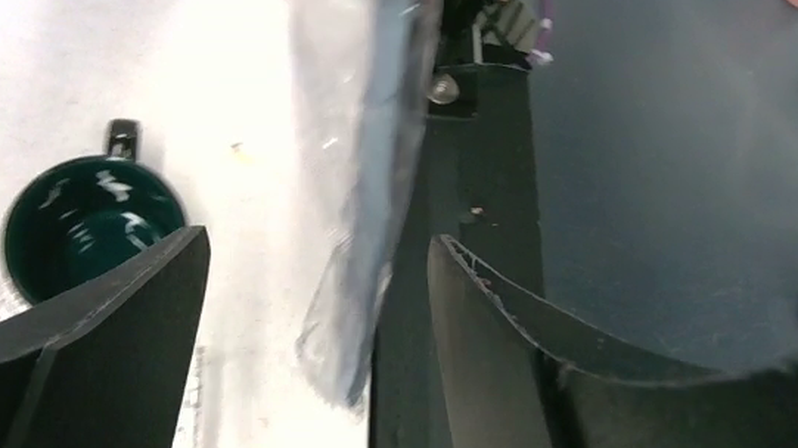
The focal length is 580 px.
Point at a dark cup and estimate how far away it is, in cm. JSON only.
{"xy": [93, 210], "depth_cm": 35.2}
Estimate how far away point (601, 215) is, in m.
0.482
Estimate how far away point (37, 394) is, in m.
0.068
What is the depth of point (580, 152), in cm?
49.9
